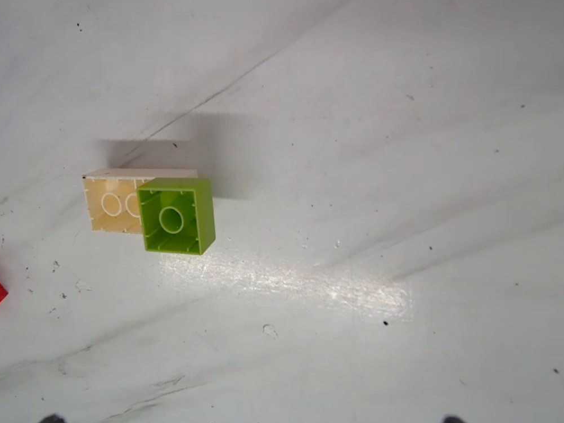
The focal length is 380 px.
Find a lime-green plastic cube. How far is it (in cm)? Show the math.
Position in the image: (173, 200)
Endpoints: (140, 219), (213, 213)
Apparent size = √((213 - 140)² + (219 - 213)²) = 73 px
Physical size ≈ 3.6 cm
Depth = focal length · physical size / apparent size = 380 · 3.6 / 73 = 18.7 cm
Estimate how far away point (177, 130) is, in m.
0.21
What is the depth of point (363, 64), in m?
0.17
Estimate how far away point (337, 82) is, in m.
0.18
